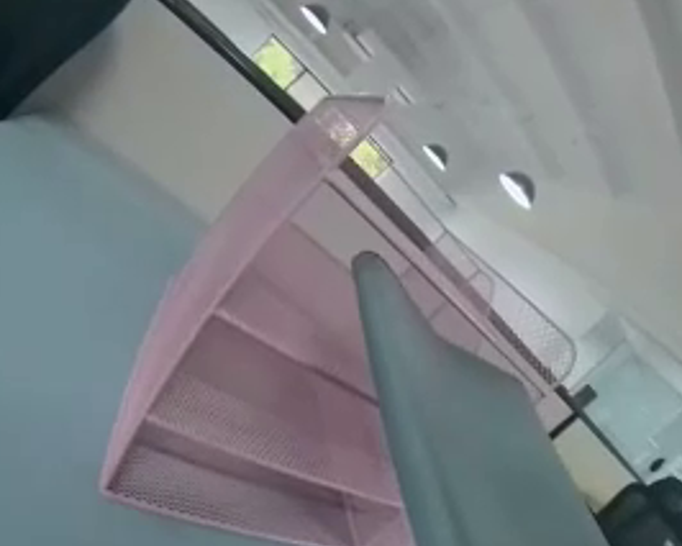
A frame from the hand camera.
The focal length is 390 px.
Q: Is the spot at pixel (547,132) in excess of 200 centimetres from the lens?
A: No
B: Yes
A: B
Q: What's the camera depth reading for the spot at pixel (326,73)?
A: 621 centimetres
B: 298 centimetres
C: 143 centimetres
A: A
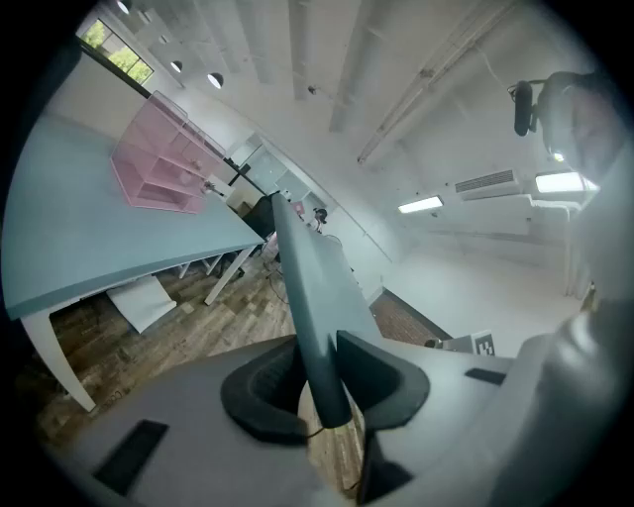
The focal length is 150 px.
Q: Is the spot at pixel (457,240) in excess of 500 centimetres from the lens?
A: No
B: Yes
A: A
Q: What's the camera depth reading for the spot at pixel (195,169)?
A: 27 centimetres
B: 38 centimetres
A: B
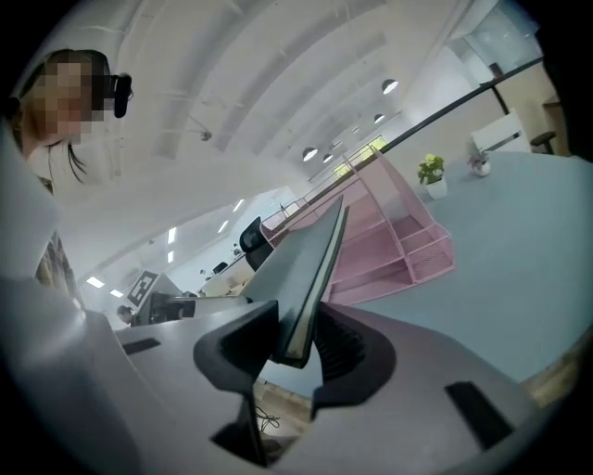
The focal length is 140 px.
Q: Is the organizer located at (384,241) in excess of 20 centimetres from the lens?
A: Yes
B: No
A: A
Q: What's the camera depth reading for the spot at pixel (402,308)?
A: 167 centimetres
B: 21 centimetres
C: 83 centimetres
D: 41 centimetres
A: B
